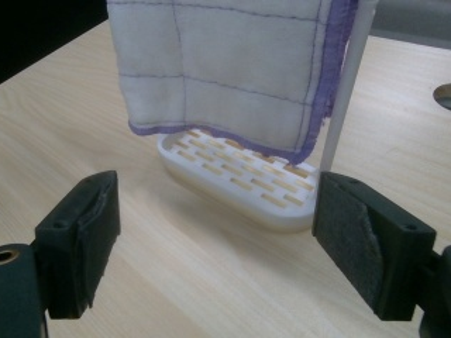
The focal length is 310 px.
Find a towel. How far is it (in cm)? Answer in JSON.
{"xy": [229, 62], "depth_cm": 17.3}
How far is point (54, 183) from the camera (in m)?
0.322
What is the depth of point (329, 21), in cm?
13.1
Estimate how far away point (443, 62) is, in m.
0.337
